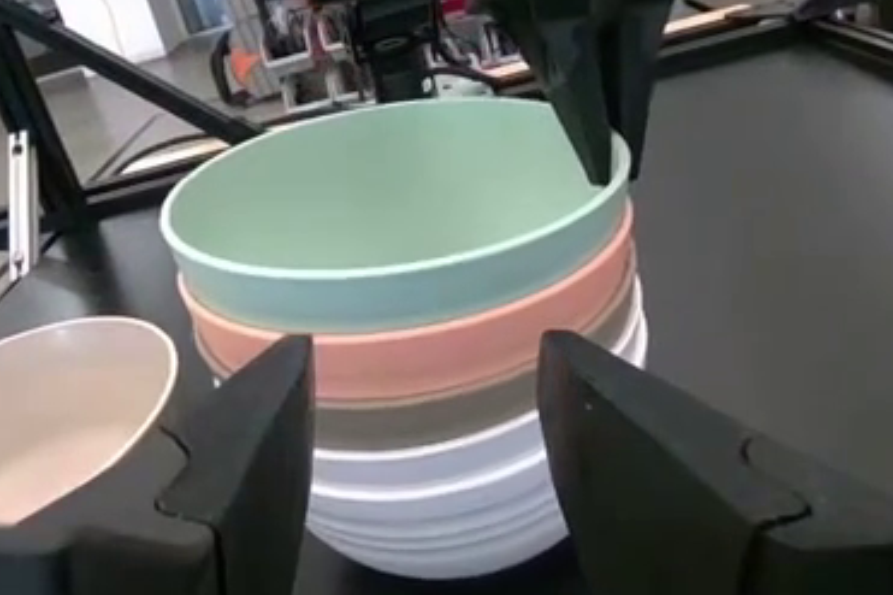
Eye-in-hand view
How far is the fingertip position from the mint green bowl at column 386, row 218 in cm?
21.5
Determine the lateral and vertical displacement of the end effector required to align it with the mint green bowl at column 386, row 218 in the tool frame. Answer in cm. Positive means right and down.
0.4, 5.4
